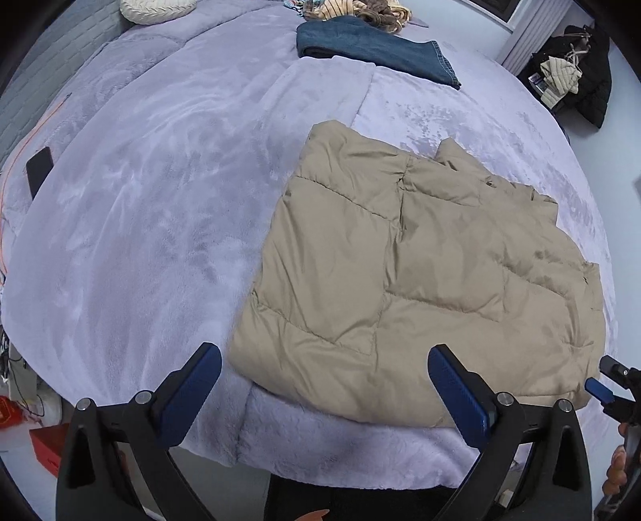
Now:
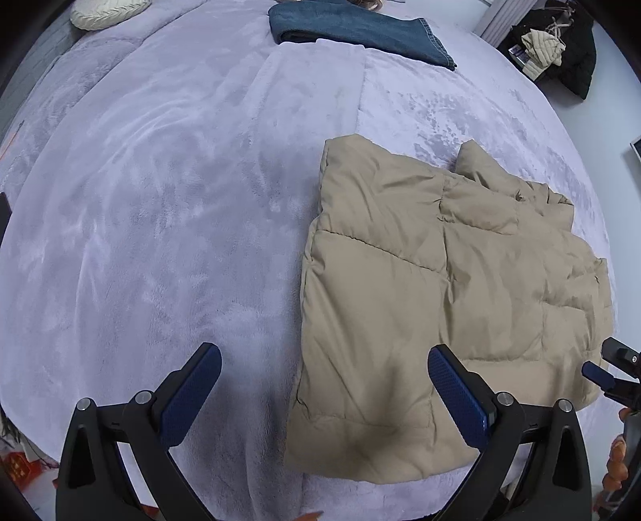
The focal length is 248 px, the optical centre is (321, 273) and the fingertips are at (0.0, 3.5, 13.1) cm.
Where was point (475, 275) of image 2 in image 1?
[423, 225]
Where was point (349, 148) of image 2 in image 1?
[326, 127]
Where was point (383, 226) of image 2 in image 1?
[342, 178]
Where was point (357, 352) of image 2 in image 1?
[305, 259]
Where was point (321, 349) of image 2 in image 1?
[277, 251]
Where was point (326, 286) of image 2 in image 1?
[290, 211]
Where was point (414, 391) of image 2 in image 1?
[356, 312]
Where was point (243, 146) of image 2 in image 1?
[255, 128]
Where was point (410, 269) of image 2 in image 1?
[361, 212]
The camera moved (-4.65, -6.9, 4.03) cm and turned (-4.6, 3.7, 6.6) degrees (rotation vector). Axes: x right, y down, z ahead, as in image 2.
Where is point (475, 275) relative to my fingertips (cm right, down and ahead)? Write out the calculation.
Match in image 1: (423, 225)
Lens distortion: large, but it has little effect on this depth
With the camera's turn undone = (423, 225) rotated by (4.6, -3.7, -6.6) degrees = (399, 195)
Parallax in y = 195 - 275 = -80 px
Pixels from centre = 195 - 273 = -78 px
Depth = (focal length * move down - pixels from centre * move ahead) / parallax = (248 * (-6.9) - (-78) * 4.03) / (-80) = (-1711.2 - (-314.34)) / (-80) = -1396.86 / (-80) = 17.5 cm
Right of the camera: about 12.5 cm
Down from the camera: about 0.1 cm
From the fingertips = (right, down, depth) - fingertips = (12.5, 0.1, 17.5) - (0.0, 3.5, 13.1) = (12.5, -3.4, 4.4) cm
Between the fingers? no
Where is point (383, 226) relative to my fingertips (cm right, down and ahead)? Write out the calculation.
Match in image 1: (342, 178)
Lens distortion: small
With the camera's turn undone = (342, 178) rotated by (4.6, -3.7, -6.6) degrees = (314, 154)
Parallax in y = 154 - 226 = -72 px
Pixels from centre = 154 - 273 = -119 px
Depth = (focal length * move down - pixels from centre * move ahead) / parallax = (248 * (-6.9) - (-119) * 4.03) / (-72) = (-1711.2 - (-479.57)) / (-72) = -1231.63 / (-72) = 17.1 cm
Right of the camera: about 4.4 cm
Down from the camera: about -3.4 cm
From the fingertips = (right, down, depth) - fingertips = (4.4, -3.4, 17.1) - (0.0, 3.5, 13.1) = (4.4, -6.9, 4.0) cm
Between the fingers? no
